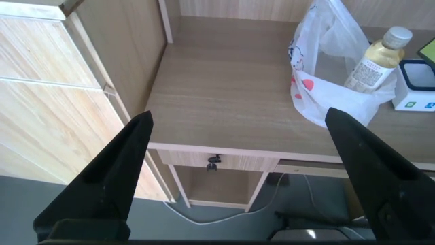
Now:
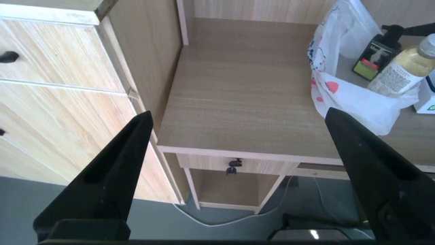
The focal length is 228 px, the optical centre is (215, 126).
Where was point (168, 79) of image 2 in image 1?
[151, 76]
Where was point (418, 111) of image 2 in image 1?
[396, 108]
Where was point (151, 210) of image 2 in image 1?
[141, 208]
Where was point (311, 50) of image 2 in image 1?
[291, 48]
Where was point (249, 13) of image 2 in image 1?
[234, 11]
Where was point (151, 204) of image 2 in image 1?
[141, 202]
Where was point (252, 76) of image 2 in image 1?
[234, 73]
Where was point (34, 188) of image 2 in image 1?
[25, 186]
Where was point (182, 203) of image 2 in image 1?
[172, 201]
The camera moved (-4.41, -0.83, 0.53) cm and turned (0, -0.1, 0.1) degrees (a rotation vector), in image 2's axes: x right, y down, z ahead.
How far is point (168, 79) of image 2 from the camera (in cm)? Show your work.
Match in image 1: (151, 76)
Lens distortion: small
Corrected for the turn = (151, 76) rotated by (0, 0.1, -0.1) degrees = (151, 76)
Shift in x = 151 - 168 = -17 px
Pixels from centre = 151 - 215 = -64 px
Depth = (focal length × move right - pixels from centre × move ahead) / shift = (228 × (-4.41) - (-64) × 0.53) / (-17) = (-1005.48 - (-33.92)) / (-17) = -971.56 / (-17) = 57.2 cm
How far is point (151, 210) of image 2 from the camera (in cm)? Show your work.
Match in image 1: (141, 208)
Lens distortion: small
Corrected for the turn = (141, 208) rotated by (0, 0.1, -0.1) degrees = (142, 208)
Shift in x = 142 - 151 = -9 px, too small to triangulate
Depth ≈ 105.8 cm
